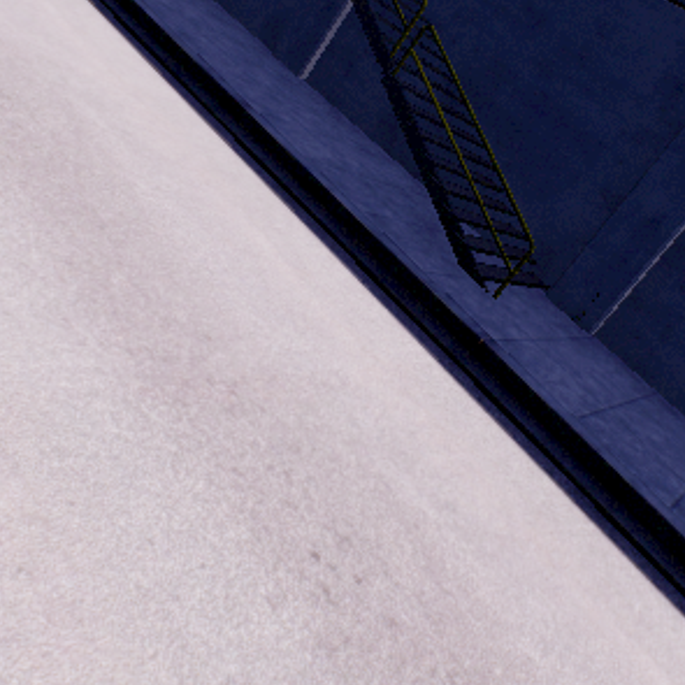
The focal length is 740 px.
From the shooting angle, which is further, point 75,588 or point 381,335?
point 381,335

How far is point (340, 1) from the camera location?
1440 cm

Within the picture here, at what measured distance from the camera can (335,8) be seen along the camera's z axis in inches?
570

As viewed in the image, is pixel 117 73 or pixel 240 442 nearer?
pixel 240 442

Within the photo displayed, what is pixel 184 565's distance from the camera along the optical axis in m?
3.77

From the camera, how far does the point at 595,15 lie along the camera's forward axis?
11660 millimetres

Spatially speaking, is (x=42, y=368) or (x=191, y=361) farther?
(x=191, y=361)

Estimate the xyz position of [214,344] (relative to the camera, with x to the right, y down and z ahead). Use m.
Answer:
(-0.90, -0.02, 5.47)

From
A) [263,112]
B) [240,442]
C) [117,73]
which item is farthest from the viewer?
[263,112]

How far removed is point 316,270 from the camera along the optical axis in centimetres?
779

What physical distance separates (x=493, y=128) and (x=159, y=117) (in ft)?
21.2

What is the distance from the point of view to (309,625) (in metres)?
3.94

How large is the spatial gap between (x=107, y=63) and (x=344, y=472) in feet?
21.7

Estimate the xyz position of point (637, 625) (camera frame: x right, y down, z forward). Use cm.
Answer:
(228, 212, 587)

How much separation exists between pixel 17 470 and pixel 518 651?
10.2 feet

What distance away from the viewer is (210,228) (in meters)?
7.03

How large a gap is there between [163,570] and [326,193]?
651cm

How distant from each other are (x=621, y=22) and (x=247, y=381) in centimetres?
979

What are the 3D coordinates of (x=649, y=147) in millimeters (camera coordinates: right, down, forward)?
(4916, -3142, 11261)

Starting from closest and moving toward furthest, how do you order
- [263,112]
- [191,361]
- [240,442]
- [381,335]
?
[240,442] → [191,361] → [381,335] → [263,112]

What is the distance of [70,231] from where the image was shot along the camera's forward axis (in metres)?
5.53

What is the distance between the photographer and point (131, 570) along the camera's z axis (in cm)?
357

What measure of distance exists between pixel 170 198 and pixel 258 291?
136 centimetres
